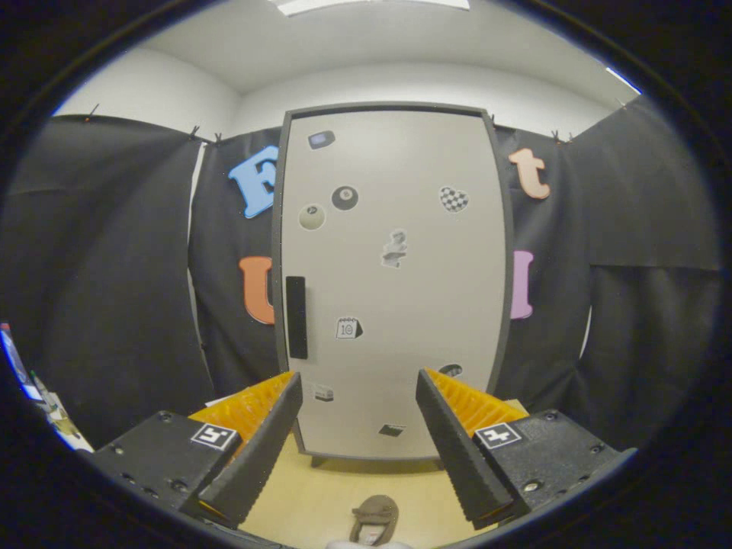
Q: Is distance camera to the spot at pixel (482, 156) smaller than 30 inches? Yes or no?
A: yes
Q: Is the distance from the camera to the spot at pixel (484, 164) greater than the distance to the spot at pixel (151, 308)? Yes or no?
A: no
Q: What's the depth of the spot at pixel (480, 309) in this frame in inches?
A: Close to 14.7 inches.
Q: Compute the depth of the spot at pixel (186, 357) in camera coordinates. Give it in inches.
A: 32.6 inches.
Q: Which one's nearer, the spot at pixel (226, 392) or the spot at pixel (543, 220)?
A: The spot at pixel (543, 220), by the look of it.
